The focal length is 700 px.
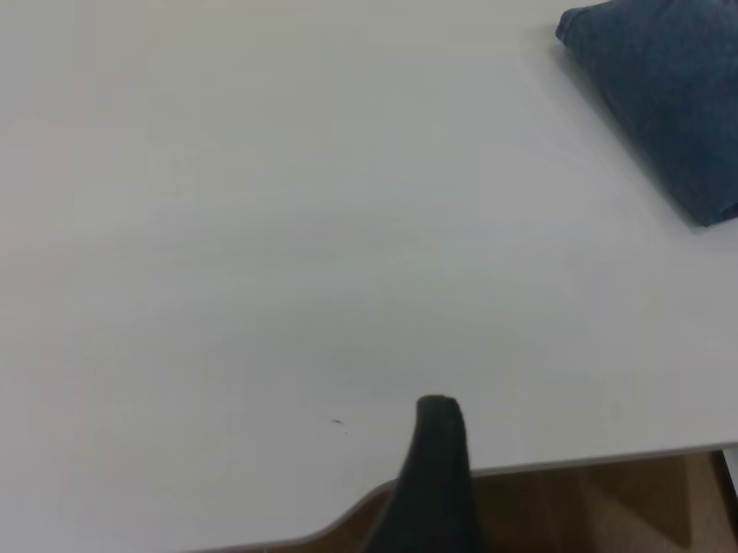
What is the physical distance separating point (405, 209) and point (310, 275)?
8.3cm

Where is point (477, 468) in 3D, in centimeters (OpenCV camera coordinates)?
(5.5, 10.0, 38.6)

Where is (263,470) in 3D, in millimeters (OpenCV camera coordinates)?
(-61, 101, 383)

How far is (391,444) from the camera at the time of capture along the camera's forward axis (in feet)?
1.290

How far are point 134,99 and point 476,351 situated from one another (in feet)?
1.029

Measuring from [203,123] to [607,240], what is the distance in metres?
0.295

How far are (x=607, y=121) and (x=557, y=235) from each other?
0.373ft

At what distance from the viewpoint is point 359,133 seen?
51.4cm

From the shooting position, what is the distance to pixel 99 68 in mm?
541

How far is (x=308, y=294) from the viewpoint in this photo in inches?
17.49

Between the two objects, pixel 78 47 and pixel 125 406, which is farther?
pixel 78 47

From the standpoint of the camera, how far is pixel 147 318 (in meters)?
0.430

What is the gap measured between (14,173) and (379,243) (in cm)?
25.5

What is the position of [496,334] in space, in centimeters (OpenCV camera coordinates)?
(7.3, 3.1, 43.3)

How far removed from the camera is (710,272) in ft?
1.495

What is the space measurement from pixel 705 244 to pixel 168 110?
1.260 ft

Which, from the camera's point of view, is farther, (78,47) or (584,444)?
(78,47)

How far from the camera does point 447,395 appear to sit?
40.9 cm

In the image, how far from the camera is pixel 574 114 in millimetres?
527

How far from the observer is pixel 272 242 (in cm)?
46.4
